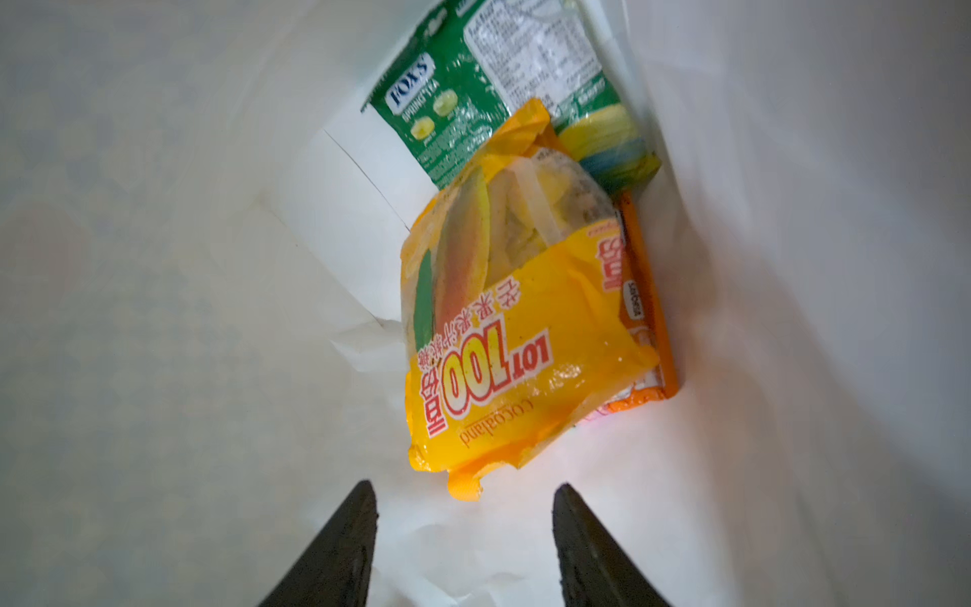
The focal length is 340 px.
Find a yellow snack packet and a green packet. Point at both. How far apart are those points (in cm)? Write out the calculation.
Yellow snack packet: pixel (524, 350), depth: about 13.4 cm
Green packet: pixel (487, 55), depth: about 18.6 cm
Gap in the image plane: about 14.6 cm
Depth gap = 18.6 - 13.4 = 5.2 cm
Total distance = sqrt(gap in the image plane^2 + depth gap^2) = sqrt(14.6^2 + 5.2^2) = 15.5 cm
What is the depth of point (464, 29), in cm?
18.6
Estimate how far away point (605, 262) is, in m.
0.122
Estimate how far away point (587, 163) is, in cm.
18.3
